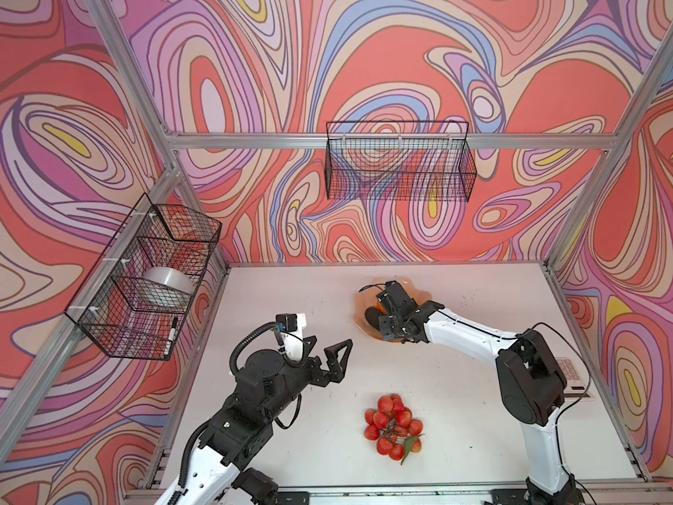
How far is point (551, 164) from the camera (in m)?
1.013
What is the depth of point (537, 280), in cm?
121.3
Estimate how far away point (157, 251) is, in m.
0.781
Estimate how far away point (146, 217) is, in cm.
80.2
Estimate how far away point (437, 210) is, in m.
1.127
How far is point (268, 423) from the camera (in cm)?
53.5
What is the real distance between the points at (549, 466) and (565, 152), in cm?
83.9
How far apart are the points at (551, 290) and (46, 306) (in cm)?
131.5
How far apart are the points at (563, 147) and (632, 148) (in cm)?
16.4
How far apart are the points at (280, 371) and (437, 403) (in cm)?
52.2
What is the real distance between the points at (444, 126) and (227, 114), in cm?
57.3
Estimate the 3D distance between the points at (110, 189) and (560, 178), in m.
1.178
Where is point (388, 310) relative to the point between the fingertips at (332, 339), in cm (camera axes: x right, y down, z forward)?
12.0, -5.8, 6.7
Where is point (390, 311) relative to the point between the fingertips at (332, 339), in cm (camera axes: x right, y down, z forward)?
12.4, -5.6, 6.5
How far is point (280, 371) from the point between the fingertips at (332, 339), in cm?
19.9
